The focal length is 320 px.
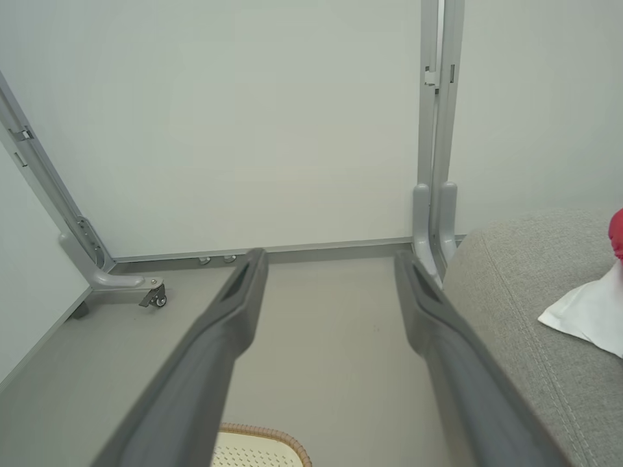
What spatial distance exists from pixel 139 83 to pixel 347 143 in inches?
19.34

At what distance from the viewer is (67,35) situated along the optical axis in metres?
0.664

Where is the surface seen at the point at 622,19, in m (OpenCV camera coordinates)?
(0.588, -0.406, 0.552)

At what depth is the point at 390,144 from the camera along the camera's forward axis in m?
0.739

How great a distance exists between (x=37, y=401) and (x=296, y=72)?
3.102 feet

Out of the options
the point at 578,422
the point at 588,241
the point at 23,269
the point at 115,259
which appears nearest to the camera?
the point at 578,422

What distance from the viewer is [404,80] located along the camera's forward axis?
663 millimetres

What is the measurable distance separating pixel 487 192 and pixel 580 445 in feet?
2.157

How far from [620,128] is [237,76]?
2.769ft

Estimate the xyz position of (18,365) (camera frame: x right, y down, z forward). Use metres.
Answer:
(-0.652, 0.294, 0.690)

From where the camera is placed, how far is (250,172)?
2.654ft

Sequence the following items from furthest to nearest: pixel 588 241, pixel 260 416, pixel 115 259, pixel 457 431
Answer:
pixel 115 259, pixel 260 416, pixel 588 241, pixel 457 431

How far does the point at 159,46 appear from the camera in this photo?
665mm

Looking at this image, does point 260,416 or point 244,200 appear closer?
point 260,416

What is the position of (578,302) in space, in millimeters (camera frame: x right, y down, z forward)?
(244, 63, 280)

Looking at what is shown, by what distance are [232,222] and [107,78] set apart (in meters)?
0.441

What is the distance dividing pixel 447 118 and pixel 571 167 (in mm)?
323

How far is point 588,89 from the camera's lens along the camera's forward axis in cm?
62.4

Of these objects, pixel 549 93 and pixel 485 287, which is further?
pixel 549 93

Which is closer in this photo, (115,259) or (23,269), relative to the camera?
(23,269)

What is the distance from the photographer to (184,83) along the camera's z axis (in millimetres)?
704

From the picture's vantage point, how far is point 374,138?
73.5 cm

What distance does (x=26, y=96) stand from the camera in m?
0.745
